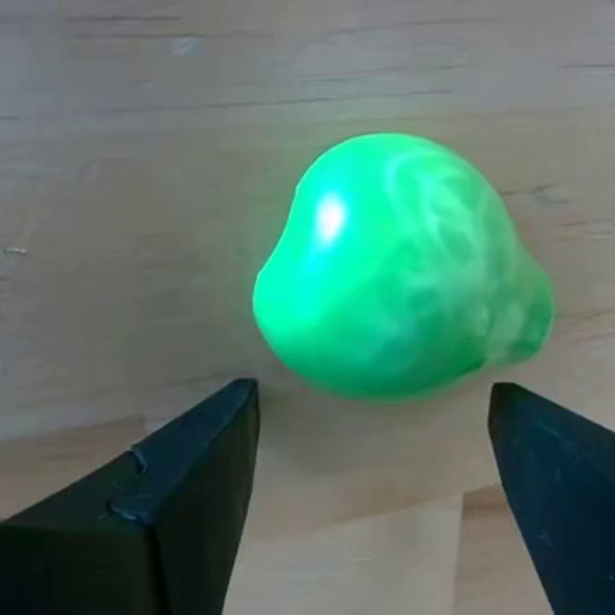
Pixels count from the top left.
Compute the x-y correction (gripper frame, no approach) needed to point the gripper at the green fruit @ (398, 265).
Right 1 millimeter, up 35 millimeters.

